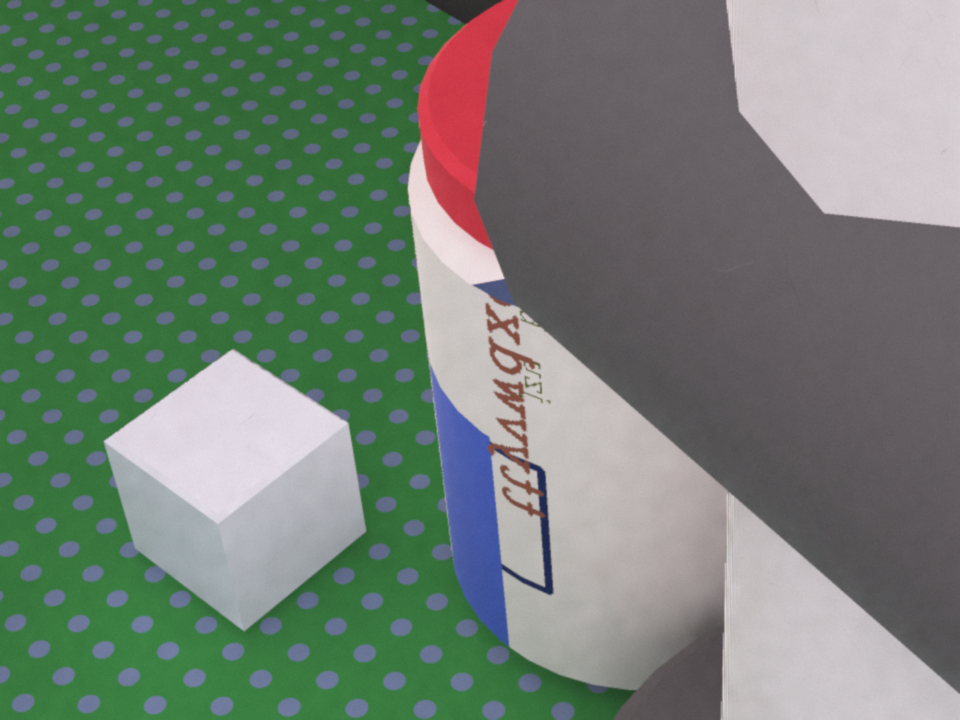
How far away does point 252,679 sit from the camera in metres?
0.408

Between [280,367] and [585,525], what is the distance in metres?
0.142

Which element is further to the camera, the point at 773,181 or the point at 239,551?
the point at 239,551

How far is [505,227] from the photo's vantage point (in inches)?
9.58

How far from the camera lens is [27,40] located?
59.9 cm

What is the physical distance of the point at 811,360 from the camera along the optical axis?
7.94 inches

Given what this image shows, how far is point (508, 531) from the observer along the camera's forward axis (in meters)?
0.374

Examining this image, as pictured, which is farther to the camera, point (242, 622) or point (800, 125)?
point (242, 622)

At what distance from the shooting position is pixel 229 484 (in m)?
0.398

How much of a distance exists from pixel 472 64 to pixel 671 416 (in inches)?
5.14

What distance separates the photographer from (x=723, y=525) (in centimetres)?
35.9

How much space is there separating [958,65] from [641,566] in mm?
202

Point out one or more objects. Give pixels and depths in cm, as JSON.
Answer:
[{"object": "block", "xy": [238, 487], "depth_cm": 39.8}]

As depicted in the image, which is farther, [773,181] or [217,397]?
[217,397]

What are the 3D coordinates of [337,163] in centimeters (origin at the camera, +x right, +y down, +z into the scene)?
(-4.1, -5.6, 54.0)

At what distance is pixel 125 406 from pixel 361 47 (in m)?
0.162

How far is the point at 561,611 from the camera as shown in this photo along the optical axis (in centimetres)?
38.1

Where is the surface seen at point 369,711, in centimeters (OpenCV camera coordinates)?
(-2.3, 7.4, 40.0)
